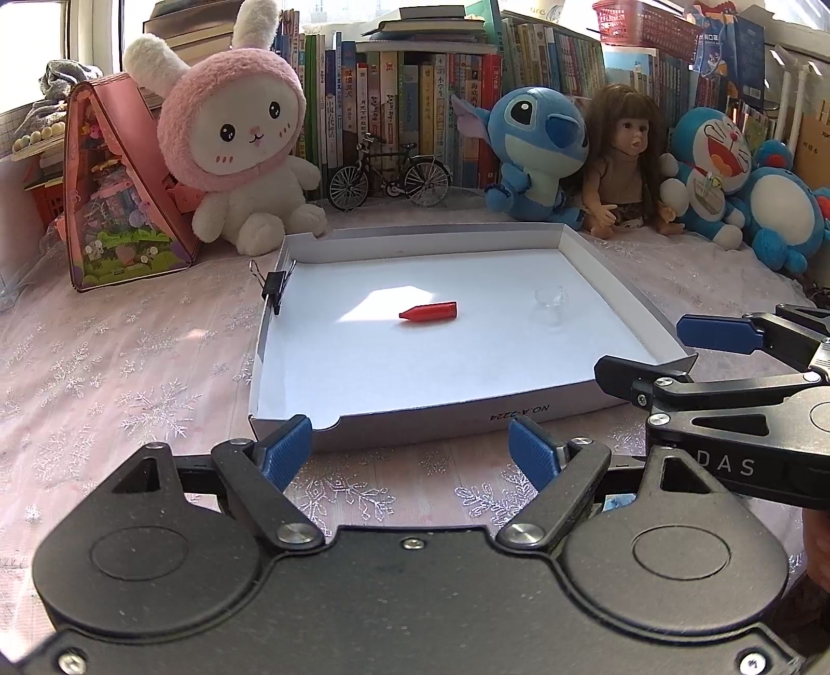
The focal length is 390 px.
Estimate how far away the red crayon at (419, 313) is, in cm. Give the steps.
Real span ≈ 4.6 cm
Opposite edges: (399, 316), (457, 310)
Span in pixels = √((457 - 399)² + (316 - 310)²) = 58 px
Distance from the camera = focal length · real span / span in pixels = 390 · 4.6 / 58 = 30.9 cm
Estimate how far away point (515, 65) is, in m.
0.505
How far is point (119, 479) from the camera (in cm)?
6.7
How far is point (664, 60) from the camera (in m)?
0.470
